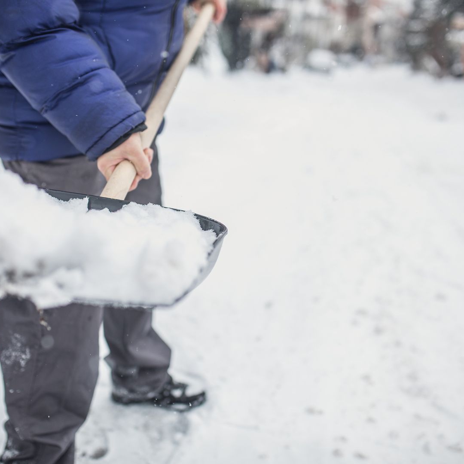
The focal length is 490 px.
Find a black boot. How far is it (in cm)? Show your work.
Position in the image: (162, 396)
Edges: (110, 396), (206, 398)
Size in pixels = √((206 - 110)² + (398 - 396)²) = 96 px
Physical size ≈ 28.8 cm
Distance = focal length · physical size / size in pixels = 490 · 28.8 / 96 = 147.0 cm
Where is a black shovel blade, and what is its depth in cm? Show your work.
Position in the image: (119, 205)
Edges: (46, 191), (210, 269)
Size in pixels = √((210 - 46)² + (269 - 191)²) = 182 px
Physical size ≈ 32.7 cm
Distance = focal length · physical size / size in pixels = 490 · 32.7 / 182 = 88.0 cm
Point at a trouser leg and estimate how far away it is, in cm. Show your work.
Position in the image: (119, 325)
Edges: (73, 158), (152, 387)
Size in pixels = √((152 - 73)² + (387 - 158)²) = 242 px
Physical size ≈ 69.9 cm
Distance = focal length · physical size / size in pixels = 490 · 69.9 / 242 = 141.5 cm
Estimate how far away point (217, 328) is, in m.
1.795
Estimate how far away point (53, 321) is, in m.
1.092
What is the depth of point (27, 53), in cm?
95.5
